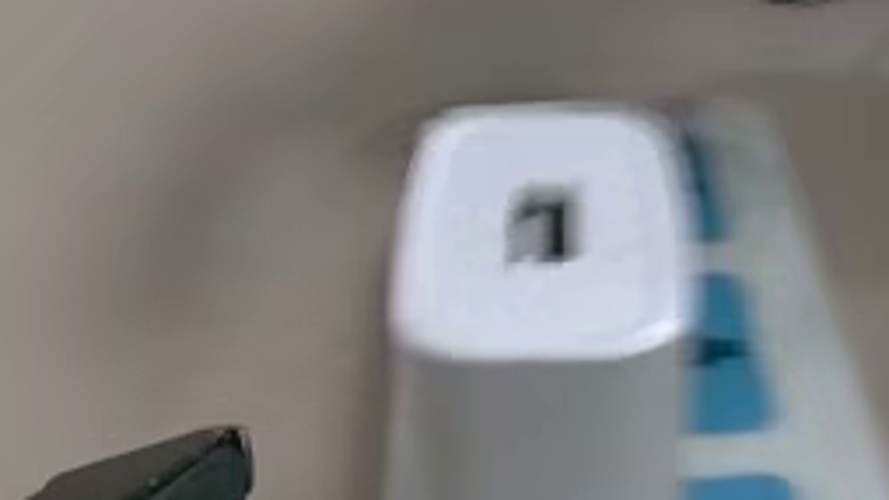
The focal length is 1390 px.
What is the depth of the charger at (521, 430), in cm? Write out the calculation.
True size: about 2.4 cm
Endpoints: (398, 429), (682, 433)
Apparent size = sqrt((682 - 398)^2 + (433 - 429)^2) = 284 px
Depth = focal length * true size / apparent size = 1390 * 2.4 / 284 = 11.7 cm
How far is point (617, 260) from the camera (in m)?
0.12
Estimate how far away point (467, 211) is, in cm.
12.6
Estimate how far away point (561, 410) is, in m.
0.11
